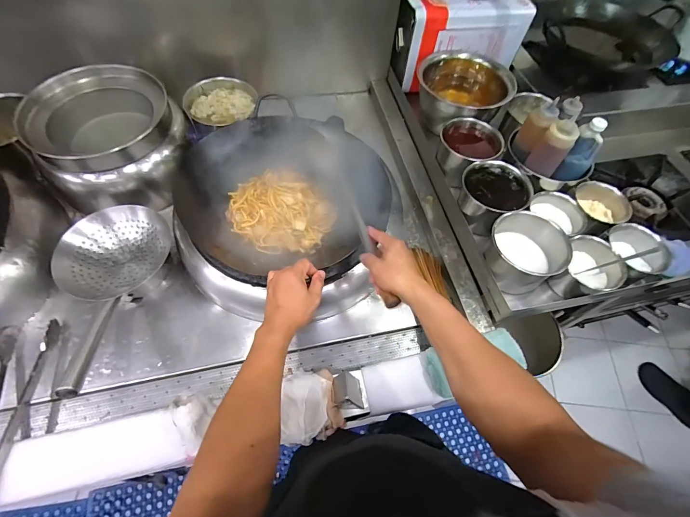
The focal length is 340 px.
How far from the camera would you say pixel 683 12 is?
1045mm

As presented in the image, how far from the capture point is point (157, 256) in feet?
2.572

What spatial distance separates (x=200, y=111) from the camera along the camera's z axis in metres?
0.942

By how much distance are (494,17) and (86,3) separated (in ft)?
3.682

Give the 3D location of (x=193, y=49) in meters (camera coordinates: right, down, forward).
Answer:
(-0.491, -0.680, 1.094)

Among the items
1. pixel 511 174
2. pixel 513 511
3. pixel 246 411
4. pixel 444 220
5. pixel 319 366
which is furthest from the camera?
pixel 444 220

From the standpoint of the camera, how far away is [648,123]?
45.31 inches

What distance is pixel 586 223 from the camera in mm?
772

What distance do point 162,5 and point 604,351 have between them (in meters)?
2.238

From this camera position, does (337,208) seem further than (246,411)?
Yes

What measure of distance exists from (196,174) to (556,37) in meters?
1.114

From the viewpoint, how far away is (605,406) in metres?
1.540

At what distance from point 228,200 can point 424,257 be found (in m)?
0.486

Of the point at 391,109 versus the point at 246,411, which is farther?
the point at 391,109

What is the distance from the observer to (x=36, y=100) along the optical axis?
2.525 ft

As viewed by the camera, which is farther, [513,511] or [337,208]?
[337,208]

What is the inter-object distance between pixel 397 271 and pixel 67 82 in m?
0.907

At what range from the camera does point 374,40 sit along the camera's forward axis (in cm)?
107.2

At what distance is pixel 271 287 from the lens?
0.547 m

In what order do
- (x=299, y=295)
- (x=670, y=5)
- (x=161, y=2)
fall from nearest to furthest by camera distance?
1. (x=299, y=295)
2. (x=161, y=2)
3. (x=670, y=5)

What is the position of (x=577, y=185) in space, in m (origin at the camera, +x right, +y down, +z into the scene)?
(0.571, -0.180, 0.826)

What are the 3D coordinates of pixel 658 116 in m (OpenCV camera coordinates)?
(1.035, -0.470, 1.110)

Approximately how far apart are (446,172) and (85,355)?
868 mm
